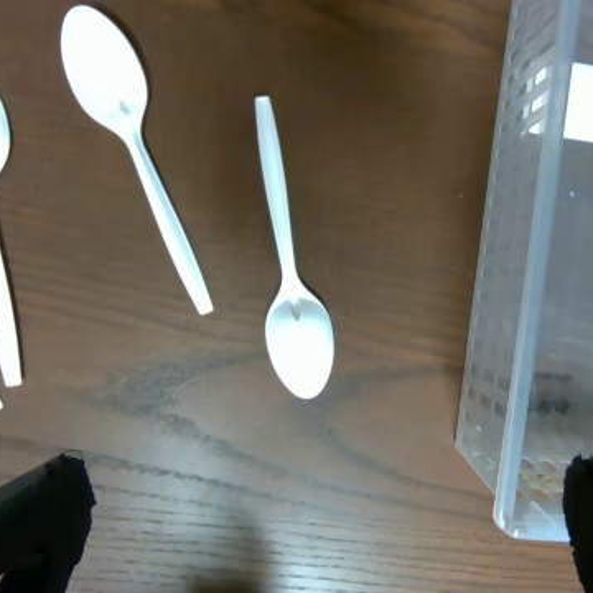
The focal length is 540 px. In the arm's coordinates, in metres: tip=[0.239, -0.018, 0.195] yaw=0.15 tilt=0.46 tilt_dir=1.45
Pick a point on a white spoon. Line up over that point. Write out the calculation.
White spoon: at (302, 343)
Spot straight below the gripper: (271, 353)
Offset right in the image ≈ 0.017 m
Offset up in the image ≈ 0.006 m
Image right, in the arm's axes = (cos(yaw), sin(yaw)) = (cos(0.15), sin(0.15)) = (0.989, 0.149)
Image up, in the arm's axes = (-sin(yaw), cos(yaw)) = (-0.149, 0.989)
Move = offset right × image right + offset up × image up = 0.017 × (0.989, 0.149) + 0.006 × (-0.149, 0.989) = (0.016, 0.008) m
New position = tip + move = (0.239, -0.018) + (0.016, 0.008) = (0.255, -0.010) m
Distance to move = √(0.016² + 0.008²) = 0.018 m
Already lined up (within 0.02 m)? 0.018 < 0.02, so yes
